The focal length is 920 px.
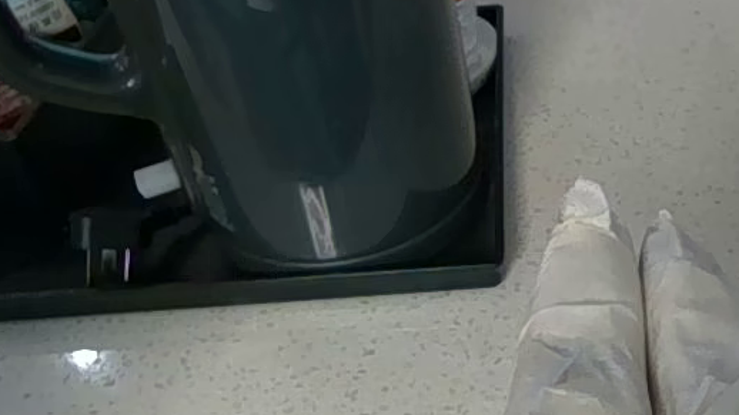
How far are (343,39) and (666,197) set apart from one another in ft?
0.570

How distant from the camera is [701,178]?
43.0cm

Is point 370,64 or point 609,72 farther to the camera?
point 609,72

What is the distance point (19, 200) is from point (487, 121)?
0.232 m

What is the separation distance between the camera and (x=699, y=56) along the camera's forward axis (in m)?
0.506

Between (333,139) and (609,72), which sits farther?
(609,72)

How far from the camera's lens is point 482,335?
38.1 centimetres

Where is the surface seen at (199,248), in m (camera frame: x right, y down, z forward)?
(-0.076, 0.021, 0.450)

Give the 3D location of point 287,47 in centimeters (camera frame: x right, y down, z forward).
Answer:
(-2.8, -5.8, 35.6)

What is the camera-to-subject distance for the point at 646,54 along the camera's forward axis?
51.7 cm

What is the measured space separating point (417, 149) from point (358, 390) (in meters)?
0.105

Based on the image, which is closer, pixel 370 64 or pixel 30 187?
pixel 370 64

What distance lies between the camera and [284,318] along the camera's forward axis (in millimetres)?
412

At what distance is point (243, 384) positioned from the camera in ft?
1.270

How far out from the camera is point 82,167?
0.505 metres

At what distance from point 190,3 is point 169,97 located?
4.9 centimetres

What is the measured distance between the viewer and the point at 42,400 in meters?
0.399

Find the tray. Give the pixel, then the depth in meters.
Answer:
(110, 295), 0.427 meters
